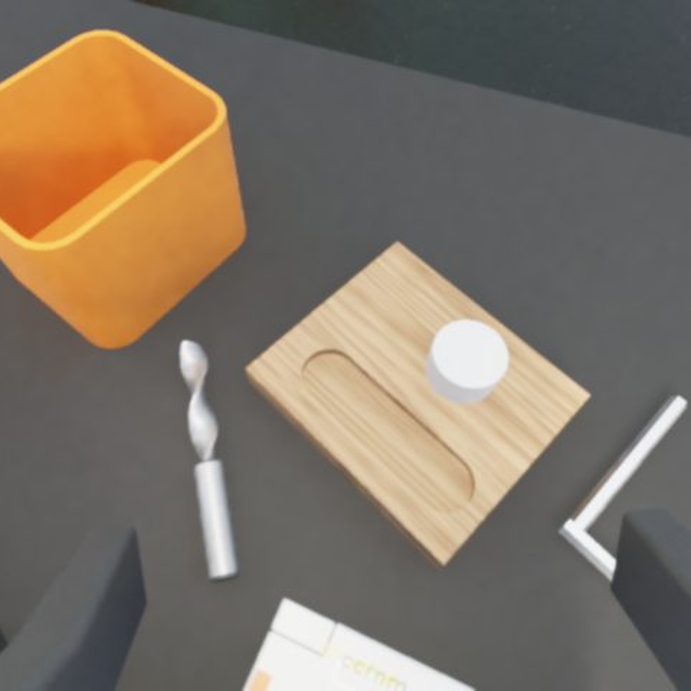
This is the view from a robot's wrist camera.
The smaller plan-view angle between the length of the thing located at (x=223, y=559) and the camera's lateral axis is 76 deg.
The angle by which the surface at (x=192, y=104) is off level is 90 deg.
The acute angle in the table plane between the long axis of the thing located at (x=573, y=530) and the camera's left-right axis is 44 deg.
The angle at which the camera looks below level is 63 deg.
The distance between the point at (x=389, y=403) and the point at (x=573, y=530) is 61 mm.
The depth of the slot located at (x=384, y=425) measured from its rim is 4 mm.
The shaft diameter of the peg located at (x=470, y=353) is 21 mm.
